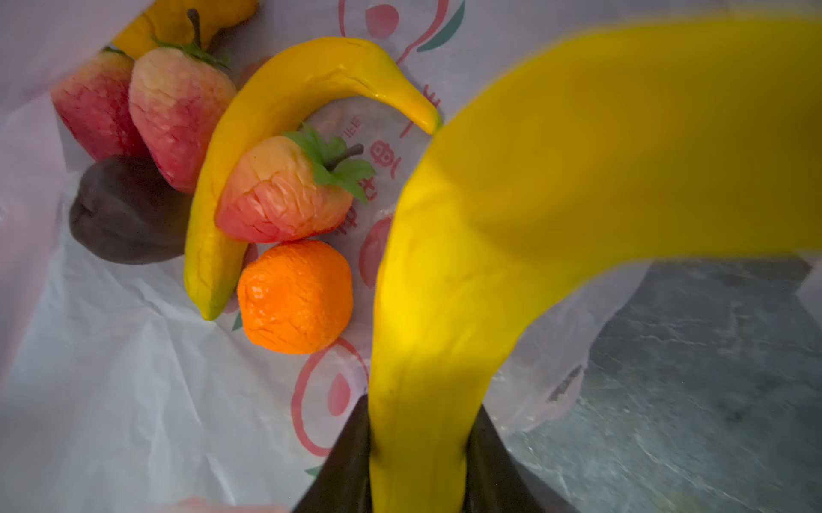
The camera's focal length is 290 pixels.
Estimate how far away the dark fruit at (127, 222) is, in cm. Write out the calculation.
Physical span ≈ 5.7 cm
Edges: (122, 263), (137, 158)
Span in the image = sqrt((137 - 122)^2 + (263 - 158)^2) = 106 px
Distance = focal length * physical span / span in the image = 290 * 5.7 / 106 = 15.6 cm
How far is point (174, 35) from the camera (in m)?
0.159
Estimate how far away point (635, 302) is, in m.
0.138
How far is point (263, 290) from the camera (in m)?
0.144
